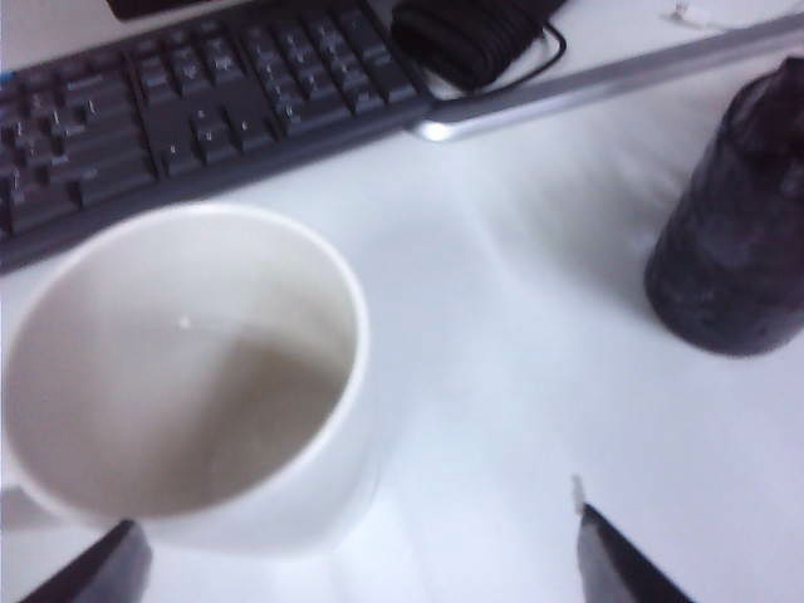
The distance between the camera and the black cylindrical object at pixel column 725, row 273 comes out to 221 millimeters.
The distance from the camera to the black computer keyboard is 303 millimeters.
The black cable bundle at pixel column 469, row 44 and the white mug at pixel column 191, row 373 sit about 239 millimeters from each other.
